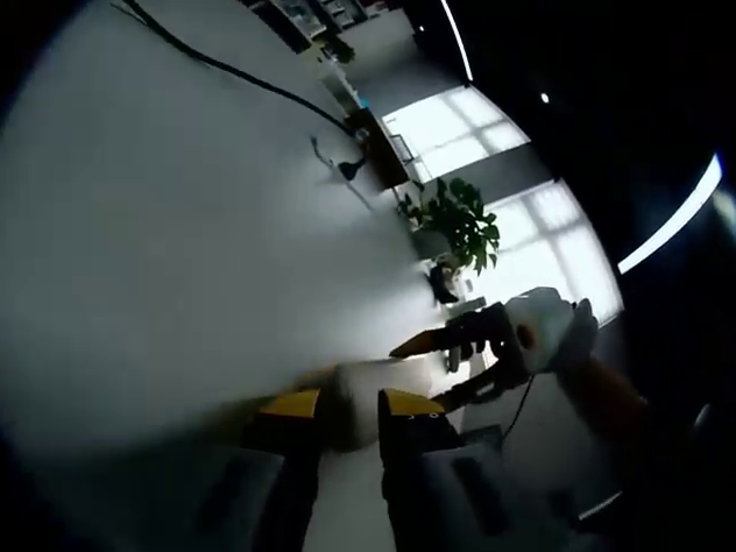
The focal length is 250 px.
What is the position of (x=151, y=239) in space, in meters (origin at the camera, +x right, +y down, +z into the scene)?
(-0.101, -0.018, 0.082)

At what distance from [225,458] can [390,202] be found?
2.777 ft

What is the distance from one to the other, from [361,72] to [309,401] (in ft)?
20.30

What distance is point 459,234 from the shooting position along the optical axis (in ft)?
3.01

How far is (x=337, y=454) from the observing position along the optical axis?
138 mm

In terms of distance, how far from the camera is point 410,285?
57.8 cm

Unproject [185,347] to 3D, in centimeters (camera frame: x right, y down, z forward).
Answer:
(-8.0, 3.2, 8.4)

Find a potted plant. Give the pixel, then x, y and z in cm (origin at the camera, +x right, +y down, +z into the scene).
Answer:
[458,223], at (35.3, -20.7, 90.3)

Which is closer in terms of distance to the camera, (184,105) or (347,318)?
(184,105)

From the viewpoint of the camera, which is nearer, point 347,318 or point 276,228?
point 276,228

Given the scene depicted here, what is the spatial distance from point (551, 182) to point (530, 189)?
34.7cm

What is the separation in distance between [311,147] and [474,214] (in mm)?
802

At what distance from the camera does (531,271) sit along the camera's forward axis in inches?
85.67

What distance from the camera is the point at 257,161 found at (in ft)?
0.61

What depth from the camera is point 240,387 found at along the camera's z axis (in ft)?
0.34

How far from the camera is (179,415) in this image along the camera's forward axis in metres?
0.07

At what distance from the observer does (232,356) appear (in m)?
0.11

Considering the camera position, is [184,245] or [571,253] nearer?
[184,245]
